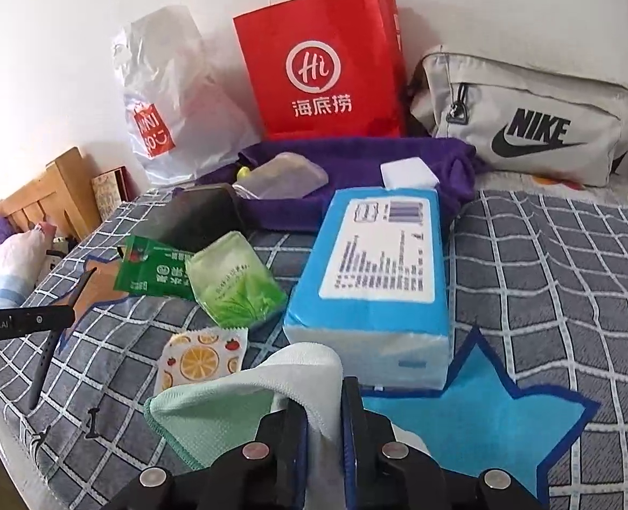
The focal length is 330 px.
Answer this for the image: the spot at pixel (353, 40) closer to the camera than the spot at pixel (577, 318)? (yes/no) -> no
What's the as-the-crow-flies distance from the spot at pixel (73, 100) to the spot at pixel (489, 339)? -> Around 46.2 inches, point to point.
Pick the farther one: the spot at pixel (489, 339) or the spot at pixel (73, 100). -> The spot at pixel (73, 100), by depth.
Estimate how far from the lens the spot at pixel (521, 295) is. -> Close to 8.7 inches.
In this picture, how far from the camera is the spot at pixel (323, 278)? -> 7.7 inches from the camera.
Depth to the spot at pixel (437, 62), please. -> The spot at pixel (437, 62) sits about 15.5 inches away.
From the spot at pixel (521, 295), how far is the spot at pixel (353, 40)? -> I'd say 15.6 inches.
